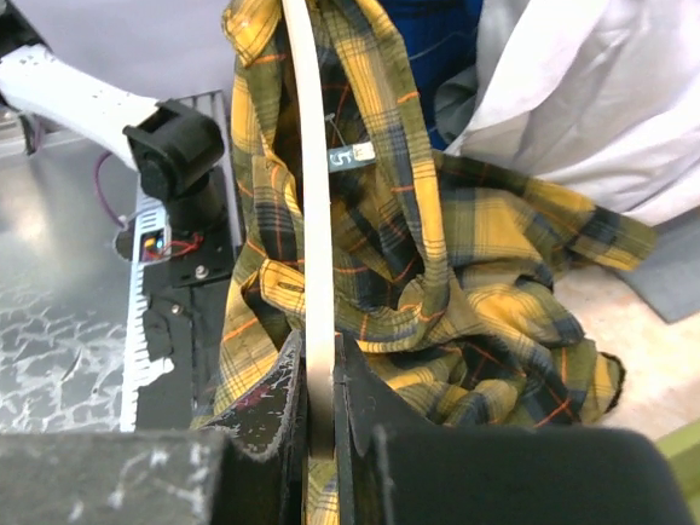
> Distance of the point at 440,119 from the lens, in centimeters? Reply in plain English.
The distance between the lens and the point at 440,119 is 57.9cm.
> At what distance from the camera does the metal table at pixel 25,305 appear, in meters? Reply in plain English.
From where the picture was taken, the metal table at pixel 25,305 is about 0.511m away.
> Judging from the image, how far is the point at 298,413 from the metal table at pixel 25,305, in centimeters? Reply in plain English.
Taking depth into account, the point at 298,413 and the metal table at pixel 25,305 are 55.4cm apart.
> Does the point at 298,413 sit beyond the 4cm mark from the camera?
yes
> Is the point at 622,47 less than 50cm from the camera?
yes
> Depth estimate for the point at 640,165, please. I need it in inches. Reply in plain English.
The range from the camera to the point at 640,165 is 15.3in.
